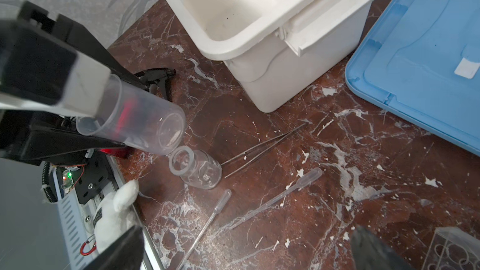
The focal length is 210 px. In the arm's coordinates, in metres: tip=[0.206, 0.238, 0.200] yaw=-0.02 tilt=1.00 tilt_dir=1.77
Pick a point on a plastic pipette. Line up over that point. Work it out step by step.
Plastic pipette: pixel (315, 173)
Where the gripper would land: (293, 236)
Offset right in the picture ≈ 0.037 m
Offset up in the picture ≈ 0.067 m
Picture right, in the arm's axes = (cos(yaw), sin(yaw)) = (cos(-0.02), sin(-0.02)) = (1.000, -0.020)
Picture up, in the arm's axes = (-sin(yaw), cos(yaw)) = (0.020, 1.000)
Move = offset right * picture right + offset up * picture up = 0.037 * (1.000, -0.020) + 0.067 * (0.020, 1.000) = (0.038, 0.066) m
New position = tip + move = (0.206, 0.238) + (0.038, 0.066) = (0.244, 0.304) m
Distance to move = sqrt(0.038^2 + 0.066^2) = 0.076 m
Lined up before the move (within 0.02 m)? 0.076 >= 0.02, so no
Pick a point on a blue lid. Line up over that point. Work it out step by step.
Blue lid: pixel (448, 62)
Where the gripper would land: (293, 236)
Offset right in the picture ≈ 0.224 m
Offset up in the picture ≈ 0.187 m
Picture right, in the arm's axes = (cos(yaw), sin(yaw)) = (cos(-0.02), sin(-0.02)) = (1.000, -0.020)
Picture up, in the arm's axes = (-sin(yaw), cos(yaw)) = (0.020, 1.000)
Move = offset right * picture right + offset up * picture up = 0.224 * (1.000, -0.020) + 0.187 * (0.020, 1.000) = (0.228, 0.183) m
New position = tip + move = (0.206, 0.238) + (0.228, 0.183) = (0.434, 0.421) m
Distance to move = sqrt(0.228^2 + 0.183^2) = 0.292 m
Lined up before the move (within 0.02 m)? 0.292 >= 0.02, so no
